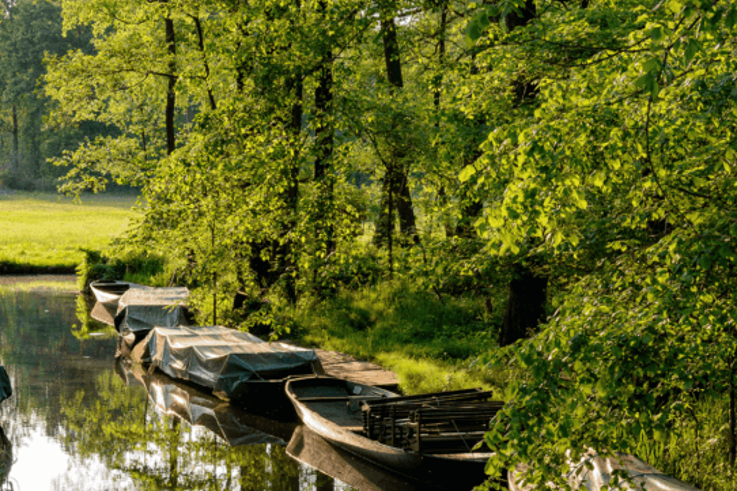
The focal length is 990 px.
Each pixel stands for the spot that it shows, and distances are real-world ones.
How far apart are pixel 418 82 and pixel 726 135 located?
55.4 ft

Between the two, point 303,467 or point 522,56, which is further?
point 303,467

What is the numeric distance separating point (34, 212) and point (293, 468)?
55.1 metres

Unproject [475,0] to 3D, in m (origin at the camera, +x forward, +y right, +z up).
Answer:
(26.00, 2.80, 6.37)

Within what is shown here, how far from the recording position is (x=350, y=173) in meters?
25.4

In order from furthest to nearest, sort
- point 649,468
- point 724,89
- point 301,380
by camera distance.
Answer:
point 301,380, point 649,468, point 724,89

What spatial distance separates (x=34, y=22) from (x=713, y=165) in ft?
261

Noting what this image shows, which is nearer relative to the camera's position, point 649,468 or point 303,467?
point 649,468

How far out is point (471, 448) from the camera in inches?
565

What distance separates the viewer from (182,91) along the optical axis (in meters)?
26.7

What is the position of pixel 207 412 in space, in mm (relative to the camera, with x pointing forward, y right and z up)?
(20523, -3330, -3473)

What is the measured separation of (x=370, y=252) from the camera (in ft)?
81.6

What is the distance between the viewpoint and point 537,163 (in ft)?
22.1

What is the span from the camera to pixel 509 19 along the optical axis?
1900 cm

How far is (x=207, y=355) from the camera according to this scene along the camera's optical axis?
21.2m

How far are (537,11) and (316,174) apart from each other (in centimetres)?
665

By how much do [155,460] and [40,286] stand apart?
85.3 feet

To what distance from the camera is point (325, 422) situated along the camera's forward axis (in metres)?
16.6

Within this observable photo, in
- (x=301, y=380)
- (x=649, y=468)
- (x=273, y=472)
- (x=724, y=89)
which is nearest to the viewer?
(x=724, y=89)

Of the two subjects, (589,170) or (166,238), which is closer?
(589,170)

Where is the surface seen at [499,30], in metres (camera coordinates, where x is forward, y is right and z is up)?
(15.05, 2.00, 3.25)

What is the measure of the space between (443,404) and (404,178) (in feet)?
31.1

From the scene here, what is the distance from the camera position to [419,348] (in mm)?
21492
